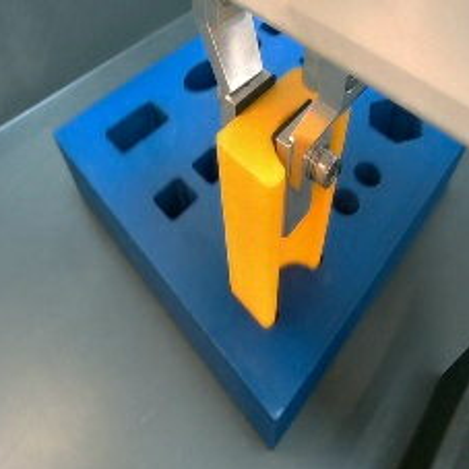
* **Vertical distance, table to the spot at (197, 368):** 0.000 m
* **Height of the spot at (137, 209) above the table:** 0.050 m
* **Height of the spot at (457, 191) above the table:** 0.000 m
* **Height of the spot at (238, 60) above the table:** 0.136 m
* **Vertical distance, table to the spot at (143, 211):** 0.050 m
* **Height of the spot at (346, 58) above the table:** 0.160 m
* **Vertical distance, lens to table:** 0.202 m
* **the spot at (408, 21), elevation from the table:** 0.170 m
